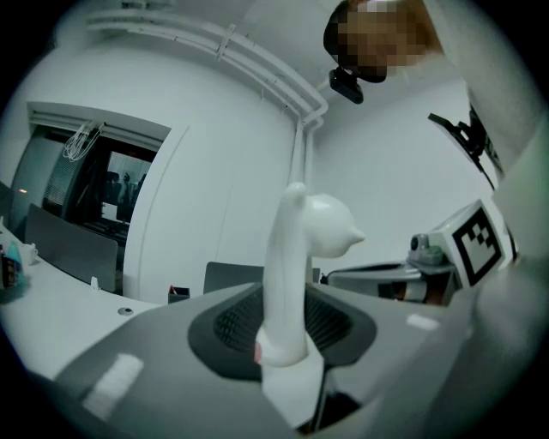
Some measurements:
Question: Out of the spot at pixel column 178, row 137 and the spot at pixel column 324, row 147, which is closer in?
Answer: the spot at pixel column 178, row 137

Question: What's the distance to the spot at pixel column 285, row 333 from the camera position (mm)? No need to be exact.
Answer: 91 millimeters

Question: Quick one: depth of the spot at pixel column 269, row 178 (mm)? No need to be exact.
Answer: 1149 millimeters

Question: Depth to the spot at pixel column 332, row 282, please. I need it in mm. No need to be exact.
Answer: 134 millimeters

Question: Pick the nearer of the spot at pixel column 201, row 207 and the spot at pixel column 258, row 177.
Answer: the spot at pixel column 201, row 207

Question: How far is the spot at pixel column 258, row 177 located from the spot at pixel column 178, row 137 (mm)? No need to be exact.
Answer: 693 millimeters

Question: Determine the distance from the spot at pixel column 285, row 333 to the spot at pixel column 332, row 282. I need it in mm. No need to be exact.
Answer: 76 millimeters

